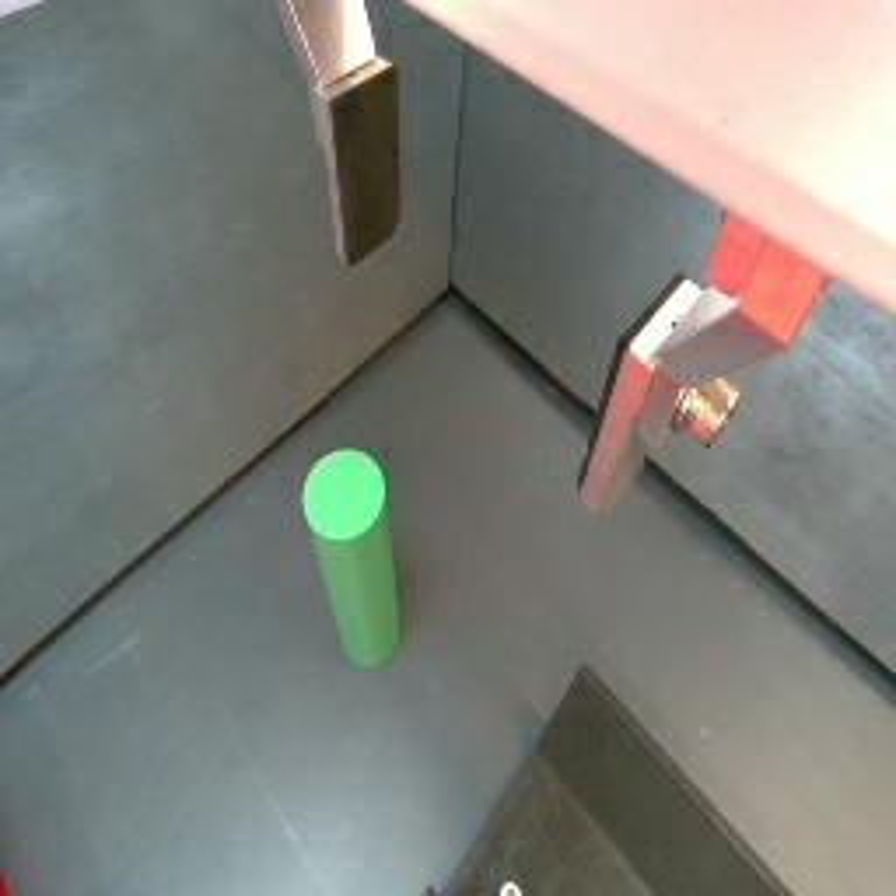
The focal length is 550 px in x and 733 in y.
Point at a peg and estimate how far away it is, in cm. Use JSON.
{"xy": [355, 554], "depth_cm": 21.6}
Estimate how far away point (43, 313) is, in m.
0.280
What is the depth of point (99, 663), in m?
0.288
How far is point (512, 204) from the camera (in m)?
0.378
